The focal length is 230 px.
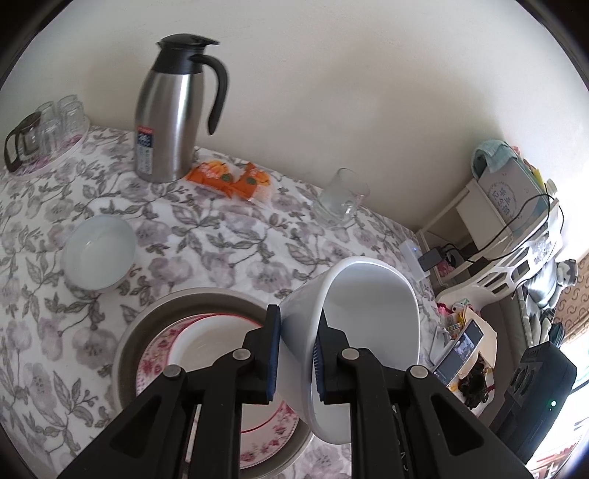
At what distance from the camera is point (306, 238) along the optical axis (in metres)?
0.431

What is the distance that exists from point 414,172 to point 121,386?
29.21 inches

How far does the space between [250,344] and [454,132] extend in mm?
669

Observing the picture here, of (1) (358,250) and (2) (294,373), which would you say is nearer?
(2) (294,373)

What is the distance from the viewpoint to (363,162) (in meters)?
0.532

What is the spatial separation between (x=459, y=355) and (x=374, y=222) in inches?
16.16

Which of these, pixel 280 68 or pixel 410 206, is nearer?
pixel 280 68

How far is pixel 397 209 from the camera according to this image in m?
0.655

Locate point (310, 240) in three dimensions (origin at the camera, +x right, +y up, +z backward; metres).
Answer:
(0.032, 0.026, -0.435)

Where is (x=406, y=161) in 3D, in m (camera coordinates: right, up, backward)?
(0.308, 0.248, -0.522)

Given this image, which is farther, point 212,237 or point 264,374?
point 212,237

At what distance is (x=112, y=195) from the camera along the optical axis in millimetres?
297

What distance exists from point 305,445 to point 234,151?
58.5 centimetres

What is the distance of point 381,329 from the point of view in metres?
0.160

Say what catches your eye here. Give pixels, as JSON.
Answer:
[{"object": "plate", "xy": [169, 342]}]

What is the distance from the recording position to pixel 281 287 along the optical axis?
0.355 meters

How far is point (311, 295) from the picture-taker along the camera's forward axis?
4.19 inches

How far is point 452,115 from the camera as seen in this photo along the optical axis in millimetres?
389
